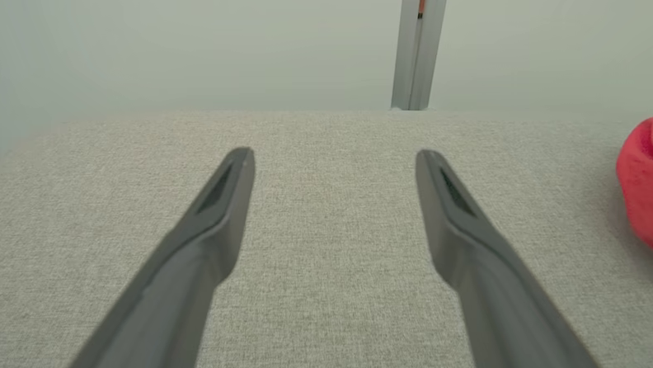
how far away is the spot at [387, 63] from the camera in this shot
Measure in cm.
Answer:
approximately 75.8 centimeters
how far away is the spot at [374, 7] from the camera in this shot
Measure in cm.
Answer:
approximately 69.5 centimeters
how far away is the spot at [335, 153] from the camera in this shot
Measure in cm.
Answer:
approximately 38.7 centimeters
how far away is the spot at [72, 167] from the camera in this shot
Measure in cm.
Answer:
approximately 37.3 centimeters
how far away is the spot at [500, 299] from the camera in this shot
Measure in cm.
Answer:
approximately 7.1 centimeters
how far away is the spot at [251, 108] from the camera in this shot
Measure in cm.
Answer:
approximately 79.9 centimeters
